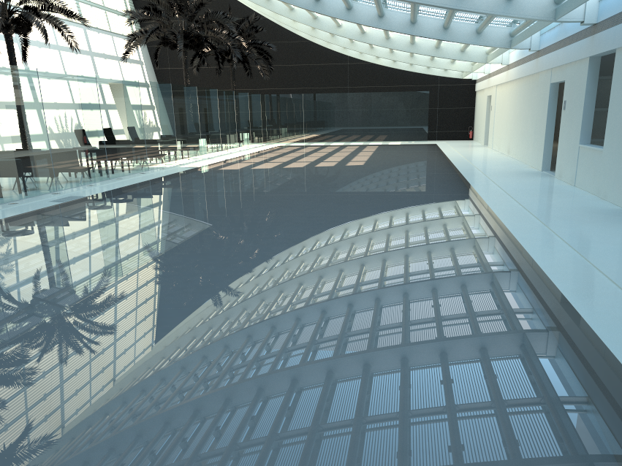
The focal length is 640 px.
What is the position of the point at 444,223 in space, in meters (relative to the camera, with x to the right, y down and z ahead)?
(2.10, -0.14, 10.22)

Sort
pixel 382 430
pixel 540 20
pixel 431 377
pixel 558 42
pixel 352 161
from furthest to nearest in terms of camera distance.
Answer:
1. pixel 352 161
2. pixel 558 42
3. pixel 540 20
4. pixel 431 377
5. pixel 382 430

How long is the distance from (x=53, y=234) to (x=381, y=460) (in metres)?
8.20

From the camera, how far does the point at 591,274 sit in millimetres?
6715

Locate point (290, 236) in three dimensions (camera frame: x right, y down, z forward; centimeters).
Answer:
(-30, 6, 944)

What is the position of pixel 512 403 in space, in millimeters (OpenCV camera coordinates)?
(1222, 1017, 3709)

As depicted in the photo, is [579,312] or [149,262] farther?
[149,262]

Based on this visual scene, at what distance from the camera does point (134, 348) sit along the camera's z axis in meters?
4.85

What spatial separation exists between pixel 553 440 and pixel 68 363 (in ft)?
11.0

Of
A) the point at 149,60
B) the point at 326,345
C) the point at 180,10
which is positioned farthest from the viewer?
the point at 149,60

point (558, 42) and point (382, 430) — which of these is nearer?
point (382, 430)

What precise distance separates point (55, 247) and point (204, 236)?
204 cm

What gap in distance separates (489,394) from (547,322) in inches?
64.6

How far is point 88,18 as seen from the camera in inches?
1324

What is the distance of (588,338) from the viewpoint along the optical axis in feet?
15.8

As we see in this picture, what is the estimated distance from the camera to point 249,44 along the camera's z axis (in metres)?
36.4

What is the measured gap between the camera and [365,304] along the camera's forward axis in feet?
19.3

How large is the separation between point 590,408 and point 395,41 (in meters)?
23.9

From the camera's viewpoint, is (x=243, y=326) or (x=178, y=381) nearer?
(x=178, y=381)

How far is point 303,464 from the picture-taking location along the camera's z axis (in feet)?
10.1

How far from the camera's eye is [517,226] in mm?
9823

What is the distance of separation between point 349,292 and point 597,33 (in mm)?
10154

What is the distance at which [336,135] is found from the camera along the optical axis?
38242 millimetres
